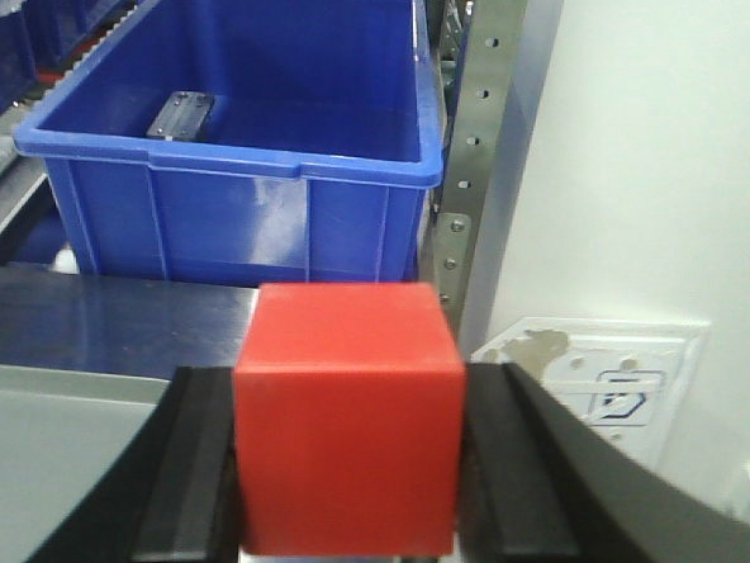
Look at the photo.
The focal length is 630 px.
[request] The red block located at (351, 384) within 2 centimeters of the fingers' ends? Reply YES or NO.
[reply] NO
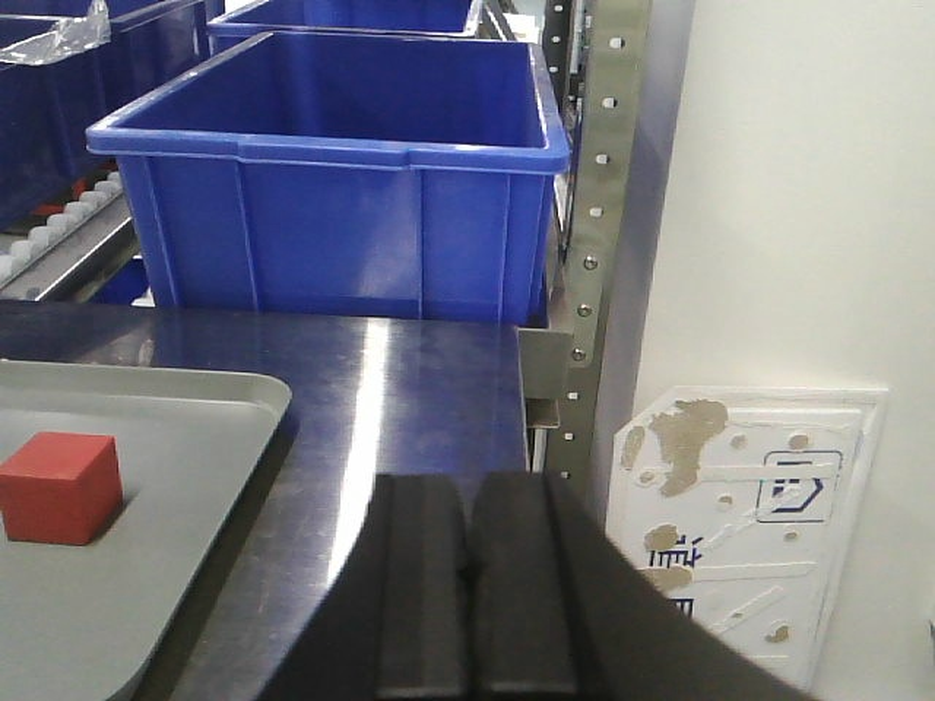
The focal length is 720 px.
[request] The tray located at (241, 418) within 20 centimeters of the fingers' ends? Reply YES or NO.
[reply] NO
